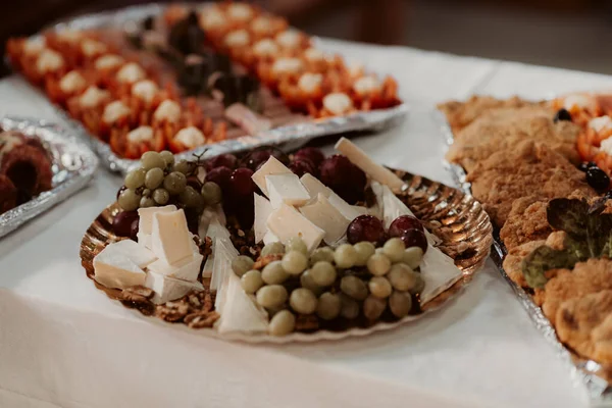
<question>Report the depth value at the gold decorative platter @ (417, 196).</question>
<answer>33.3 inches</answer>
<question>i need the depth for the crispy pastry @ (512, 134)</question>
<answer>36.3 inches</answer>
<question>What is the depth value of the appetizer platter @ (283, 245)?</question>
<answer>28.7 inches</answer>
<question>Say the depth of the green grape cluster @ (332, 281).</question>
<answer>27.4 inches</answer>
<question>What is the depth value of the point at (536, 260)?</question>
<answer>28.5 inches</answer>
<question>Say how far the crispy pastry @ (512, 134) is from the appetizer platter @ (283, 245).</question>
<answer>11.4 inches</answer>
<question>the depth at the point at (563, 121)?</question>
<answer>37.3 inches</answer>
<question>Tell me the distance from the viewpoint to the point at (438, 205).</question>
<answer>32.9 inches</answer>
